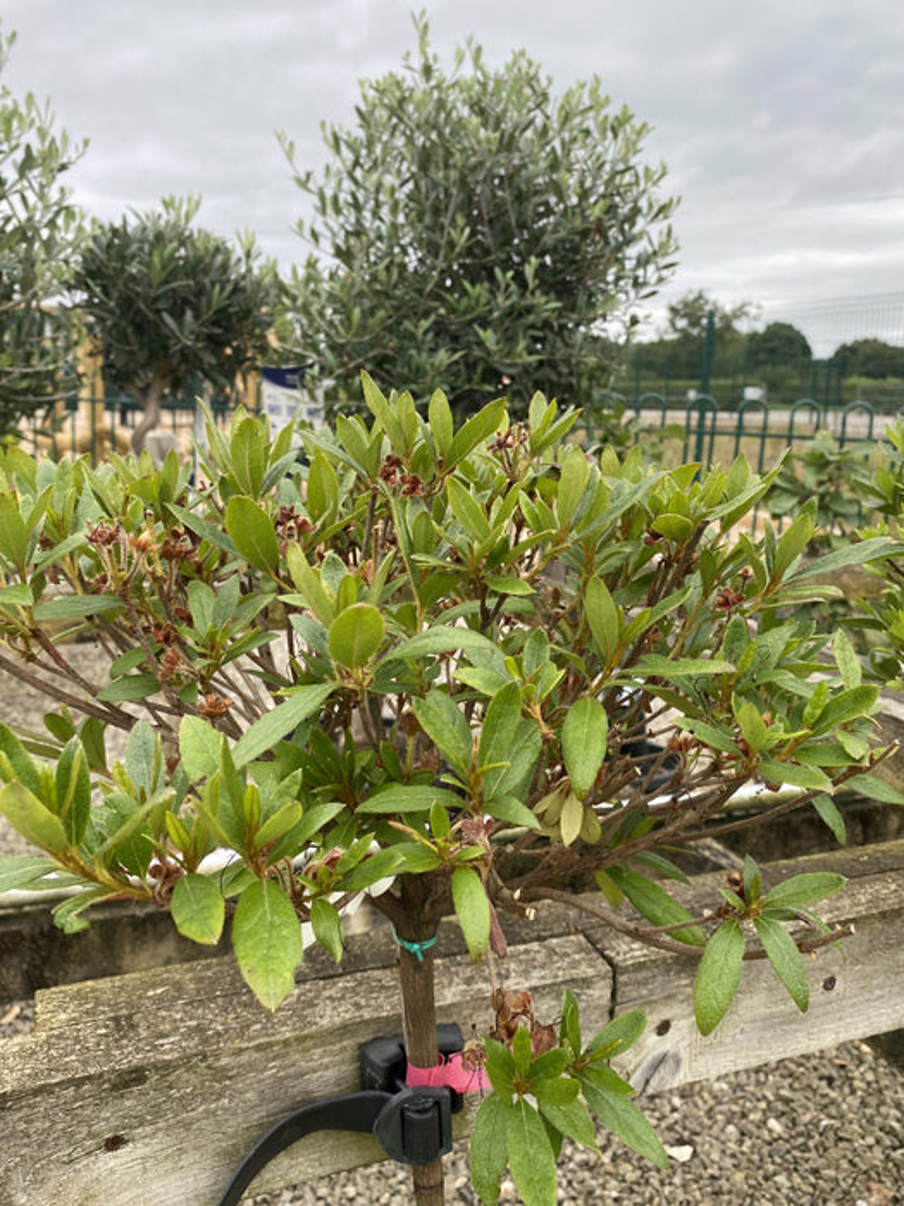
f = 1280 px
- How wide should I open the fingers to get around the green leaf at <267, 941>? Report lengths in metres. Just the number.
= 0.031
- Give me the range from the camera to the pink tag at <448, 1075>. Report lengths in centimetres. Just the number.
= 71.1
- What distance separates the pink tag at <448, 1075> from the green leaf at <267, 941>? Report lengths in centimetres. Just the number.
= 17.9
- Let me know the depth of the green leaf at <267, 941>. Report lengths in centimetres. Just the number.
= 59.3
